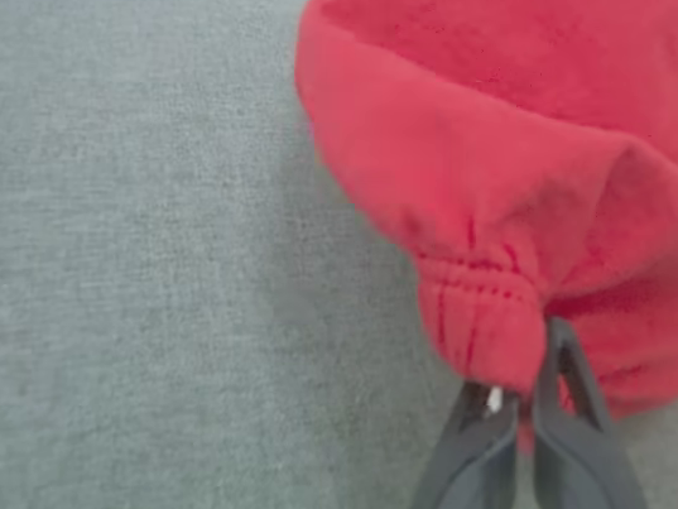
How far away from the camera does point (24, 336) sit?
6.48 inches

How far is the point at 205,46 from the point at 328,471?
0.632ft

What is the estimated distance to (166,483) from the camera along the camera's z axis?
140mm

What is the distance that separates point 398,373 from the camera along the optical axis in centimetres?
16.2

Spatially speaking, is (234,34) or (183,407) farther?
(234,34)

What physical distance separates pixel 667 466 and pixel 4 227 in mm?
189

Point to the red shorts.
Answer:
(554, 116)

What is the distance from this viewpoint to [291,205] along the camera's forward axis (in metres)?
0.203

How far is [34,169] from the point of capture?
0.207 meters

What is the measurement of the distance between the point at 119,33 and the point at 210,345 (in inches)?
6.42

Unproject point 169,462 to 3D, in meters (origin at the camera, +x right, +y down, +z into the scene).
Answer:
(-0.036, 0.046, 0.144)

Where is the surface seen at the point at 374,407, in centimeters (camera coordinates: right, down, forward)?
(0.8, 3.8, 15.5)

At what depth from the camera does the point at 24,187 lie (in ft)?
0.660

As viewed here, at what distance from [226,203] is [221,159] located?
0.022 m

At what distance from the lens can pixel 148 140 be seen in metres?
0.221

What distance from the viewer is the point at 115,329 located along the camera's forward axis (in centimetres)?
16.7

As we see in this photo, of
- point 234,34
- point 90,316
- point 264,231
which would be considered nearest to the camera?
point 90,316

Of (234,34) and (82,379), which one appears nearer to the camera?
(82,379)
